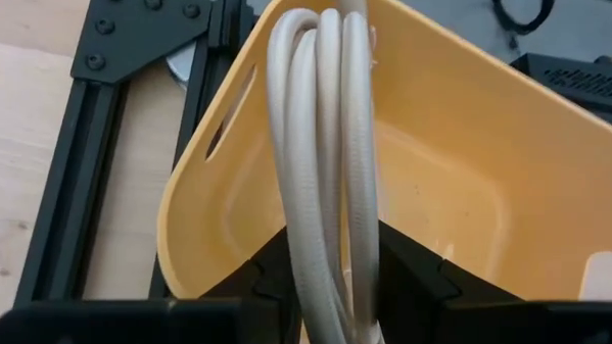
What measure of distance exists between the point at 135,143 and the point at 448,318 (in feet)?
0.588

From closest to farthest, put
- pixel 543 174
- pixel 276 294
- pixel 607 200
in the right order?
pixel 276 294 → pixel 607 200 → pixel 543 174

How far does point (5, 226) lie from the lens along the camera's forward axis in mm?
158

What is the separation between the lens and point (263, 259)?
2.93 inches

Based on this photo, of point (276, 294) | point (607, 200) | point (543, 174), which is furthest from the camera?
point (543, 174)

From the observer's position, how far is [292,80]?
7.4 centimetres

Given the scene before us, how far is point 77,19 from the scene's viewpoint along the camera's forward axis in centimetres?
18.8

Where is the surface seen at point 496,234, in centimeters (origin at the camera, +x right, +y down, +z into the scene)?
(12.5, 4.1, 21.8)

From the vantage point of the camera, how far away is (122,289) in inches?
6.62

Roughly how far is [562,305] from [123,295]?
0.186m

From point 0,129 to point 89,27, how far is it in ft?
0.228

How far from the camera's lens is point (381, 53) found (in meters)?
0.176

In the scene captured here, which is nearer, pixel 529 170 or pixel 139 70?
pixel 139 70

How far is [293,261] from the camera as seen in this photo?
0.071 metres

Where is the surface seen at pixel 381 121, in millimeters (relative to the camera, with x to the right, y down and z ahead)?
(49, -33, 215)

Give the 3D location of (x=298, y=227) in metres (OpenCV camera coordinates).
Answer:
(-0.002, 0.012, 0.072)

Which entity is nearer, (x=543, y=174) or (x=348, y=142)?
(x=348, y=142)

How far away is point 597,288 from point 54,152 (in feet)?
0.918

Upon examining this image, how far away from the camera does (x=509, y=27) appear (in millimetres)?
1322

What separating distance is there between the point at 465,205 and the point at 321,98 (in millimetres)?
179

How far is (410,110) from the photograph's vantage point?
205 mm

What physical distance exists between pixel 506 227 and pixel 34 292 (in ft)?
0.866

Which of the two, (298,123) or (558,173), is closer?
(298,123)
